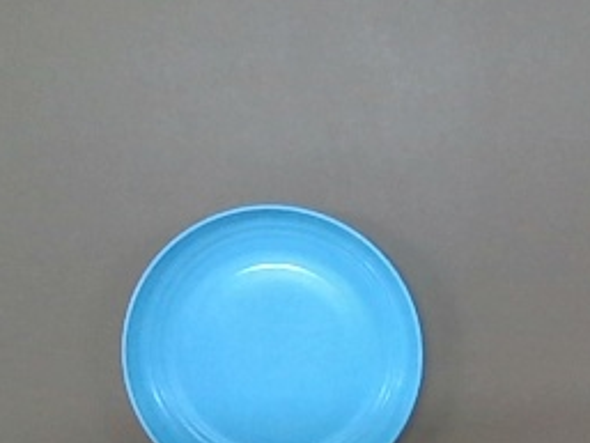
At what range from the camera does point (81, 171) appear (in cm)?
61.7

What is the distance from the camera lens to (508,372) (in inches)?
23.41

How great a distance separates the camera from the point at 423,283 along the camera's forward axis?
0.600 meters

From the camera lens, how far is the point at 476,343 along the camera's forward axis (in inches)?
23.48

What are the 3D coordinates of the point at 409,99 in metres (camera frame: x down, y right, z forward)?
(-0.079, 0.077, 0.600)

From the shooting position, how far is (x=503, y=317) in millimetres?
595

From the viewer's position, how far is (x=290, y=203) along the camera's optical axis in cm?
60.7

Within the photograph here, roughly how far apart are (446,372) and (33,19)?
359mm

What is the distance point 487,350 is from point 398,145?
150 millimetres

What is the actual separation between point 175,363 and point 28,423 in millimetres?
114

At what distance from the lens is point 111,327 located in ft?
2.024

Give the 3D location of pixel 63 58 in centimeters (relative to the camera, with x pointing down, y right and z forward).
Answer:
(-10.4, -15.0, 61.8)

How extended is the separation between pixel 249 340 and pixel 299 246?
73 mm

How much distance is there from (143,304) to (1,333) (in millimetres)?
107

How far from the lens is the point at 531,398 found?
0.593m

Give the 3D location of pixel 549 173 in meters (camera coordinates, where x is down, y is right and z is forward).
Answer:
(-0.032, 0.170, 0.592)

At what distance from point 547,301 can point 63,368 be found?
33.6 centimetres

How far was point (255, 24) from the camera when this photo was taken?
1.994 ft
